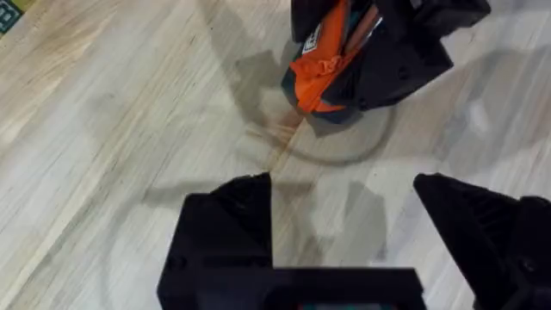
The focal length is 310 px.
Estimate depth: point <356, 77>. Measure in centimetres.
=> 22.3
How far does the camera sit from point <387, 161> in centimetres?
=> 33.6
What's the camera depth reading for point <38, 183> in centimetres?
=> 29.8
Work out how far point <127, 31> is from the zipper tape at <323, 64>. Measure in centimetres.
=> 21.4
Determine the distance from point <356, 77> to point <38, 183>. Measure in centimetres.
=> 30.4
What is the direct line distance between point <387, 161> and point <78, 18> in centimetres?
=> 35.8
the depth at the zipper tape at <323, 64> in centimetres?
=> 25.9
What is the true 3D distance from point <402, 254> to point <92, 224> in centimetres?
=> 30.7
